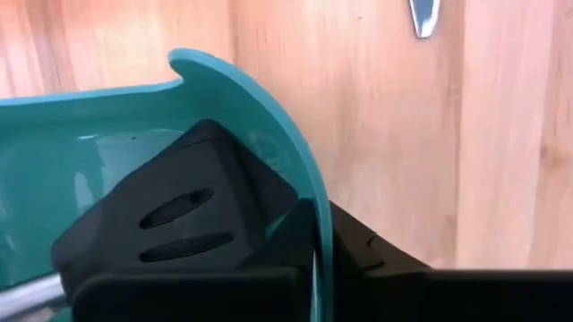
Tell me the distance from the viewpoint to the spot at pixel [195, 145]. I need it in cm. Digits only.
15.2
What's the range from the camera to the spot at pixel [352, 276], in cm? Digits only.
6.2
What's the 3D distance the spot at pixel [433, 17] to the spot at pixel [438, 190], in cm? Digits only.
10.6
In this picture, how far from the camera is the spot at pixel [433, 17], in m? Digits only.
0.169
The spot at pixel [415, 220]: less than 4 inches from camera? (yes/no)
no
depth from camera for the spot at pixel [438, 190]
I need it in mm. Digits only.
187
